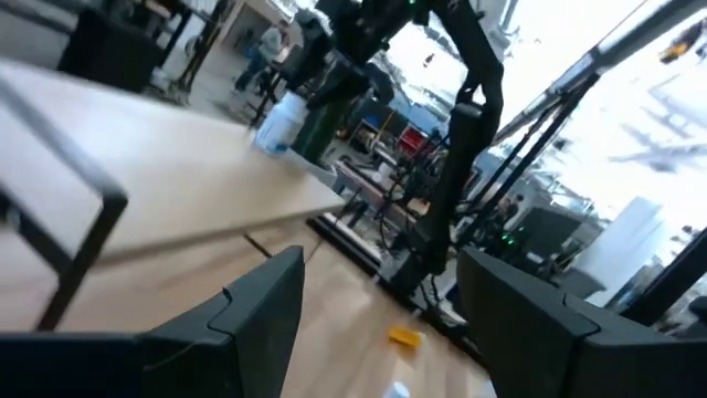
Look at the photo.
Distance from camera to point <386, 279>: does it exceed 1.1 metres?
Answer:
no
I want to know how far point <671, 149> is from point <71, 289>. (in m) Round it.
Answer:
5.0
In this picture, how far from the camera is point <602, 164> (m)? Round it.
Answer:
3.9
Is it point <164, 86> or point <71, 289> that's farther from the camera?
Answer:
point <164, 86>
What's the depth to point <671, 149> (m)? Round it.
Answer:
3.7
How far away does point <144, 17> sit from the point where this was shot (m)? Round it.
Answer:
3.3
